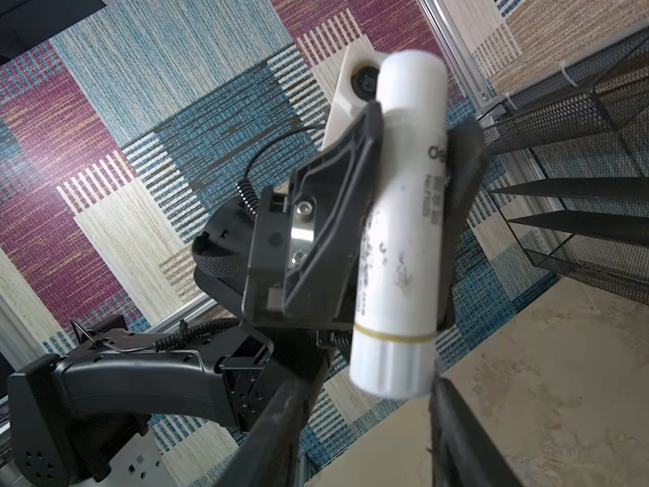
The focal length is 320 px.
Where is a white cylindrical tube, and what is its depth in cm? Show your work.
Location: (392, 359)
Endpoints: (390, 397), (411, 51)
Size in pixels = sqrt((411 - 390)^2 + (397 - 51)^2) = 347 px
Physical size: about 9.0 cm
Distance = focal length * physical size / size in pixels = 320 * 9.0 / 347 = 8.3 cm
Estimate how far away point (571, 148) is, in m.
0.593
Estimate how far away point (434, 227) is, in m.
0.092
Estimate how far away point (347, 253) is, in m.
0.105
